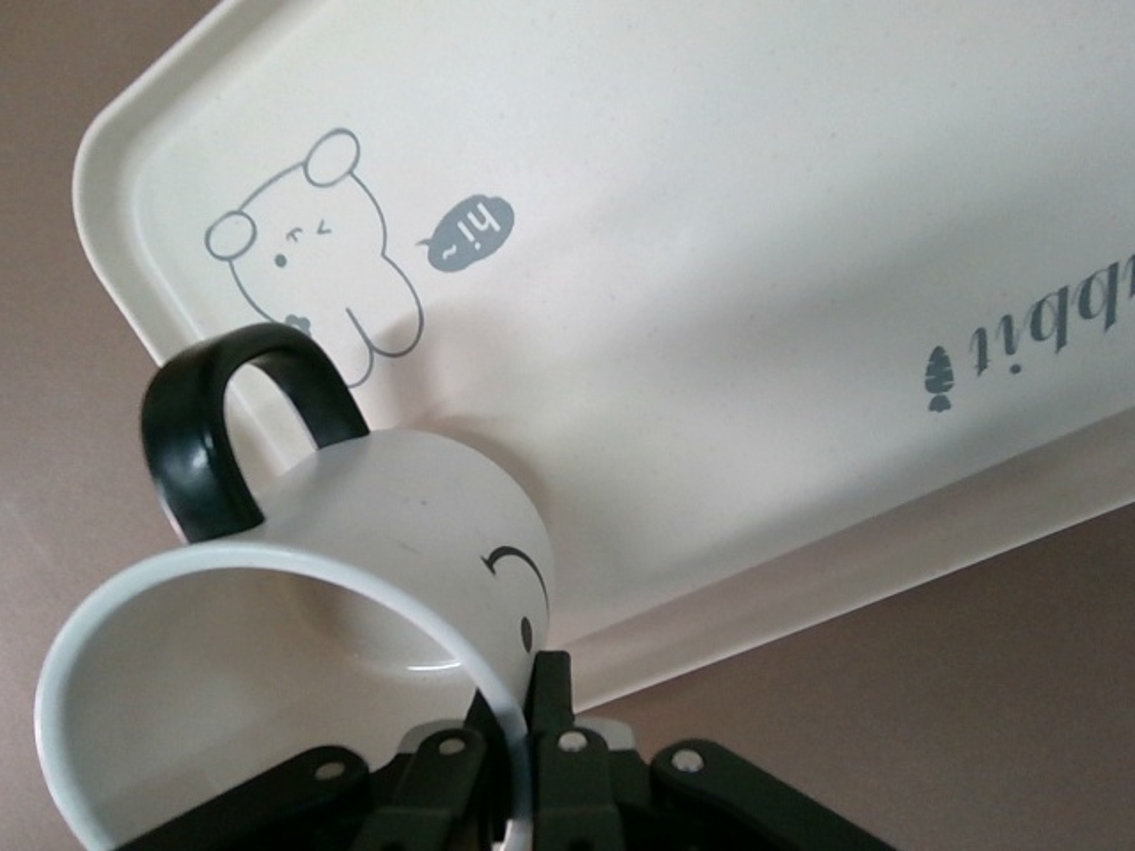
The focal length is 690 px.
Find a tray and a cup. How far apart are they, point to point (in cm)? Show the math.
Tray: pixel (767, 279), depth ≈ 17.7 cm
Cup: pixel (341, 607), depth ≈ 19.8 cm
Difference across the image ≈ 14.8 cm
Depth difference = 19.8 − 17.7 = 2.1 cm
Straight-line distance = √(difference across the image² + depth difference²) = √(14.8² + 2.1²) = 14.9 cm
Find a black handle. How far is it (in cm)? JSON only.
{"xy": [203, 488], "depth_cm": 12.0}
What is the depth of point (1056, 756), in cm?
19.7
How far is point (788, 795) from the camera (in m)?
0.10
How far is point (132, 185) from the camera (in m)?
0.20
